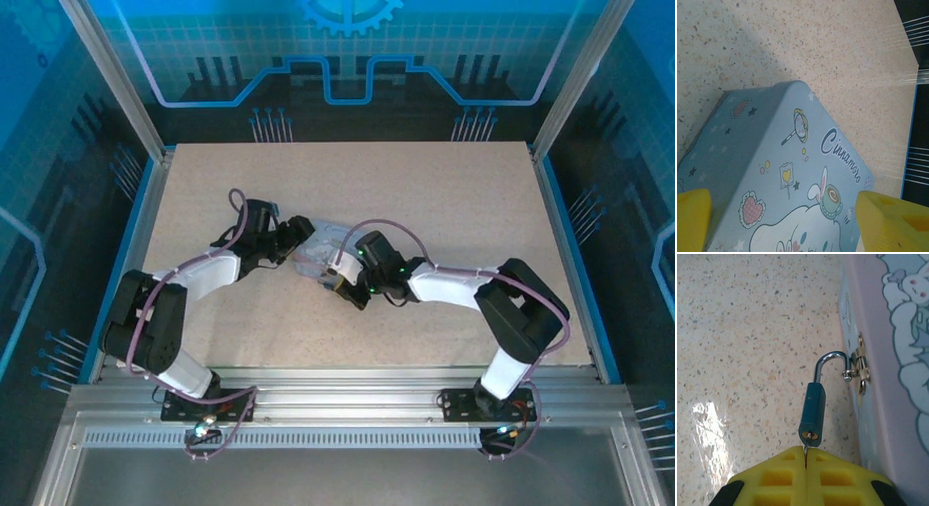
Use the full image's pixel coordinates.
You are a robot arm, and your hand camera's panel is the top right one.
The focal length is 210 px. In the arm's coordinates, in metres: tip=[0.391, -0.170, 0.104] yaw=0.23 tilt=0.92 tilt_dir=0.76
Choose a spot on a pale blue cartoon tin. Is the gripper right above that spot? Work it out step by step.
Pale blue cartoon tin: at (785, 173)
Spot straight below the gripper: (760, 191)
Error right in the picture ≈ 0.020 m
Error up in the picture ≈ 0.006 m
Picture right, in the arm's axes = (cos(yaw), sin(yaw)) = (cos(0.23), sin(0.23)) = (0.974, 0.228)
Picture up, in the arm's axes = (-sin(yaw), cos(yaw)) = (-0.228, 0.974)
Move = error right * picture right + error up * picture up = 0.020 * (0.974, 0.228) + 0.006 * (-0.228, 0.974) = (0.018, 0.010) m
Target = tip + move = (0.391, -0.170) + (0.018, 0.010) = (0.409, -0.160) m
Distance to move = sqrt(0.018^2 + 0.010^2) = 0.021 m
Lined up (within 0.02 m)? 0.021 >= 0.02, so no
